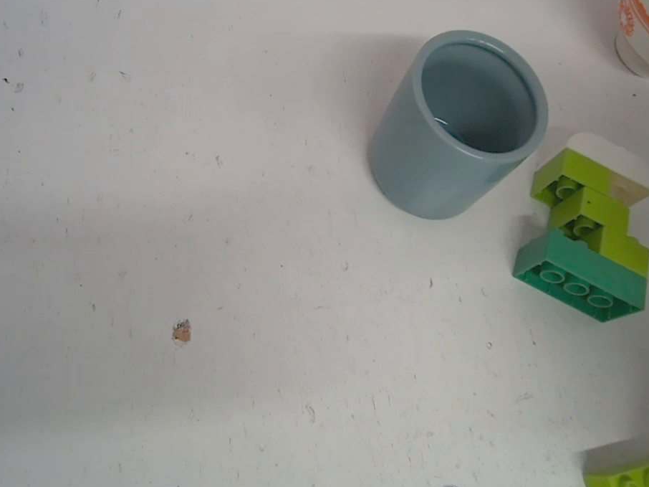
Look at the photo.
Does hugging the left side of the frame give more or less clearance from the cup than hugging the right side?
more
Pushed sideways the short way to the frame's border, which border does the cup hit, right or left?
right
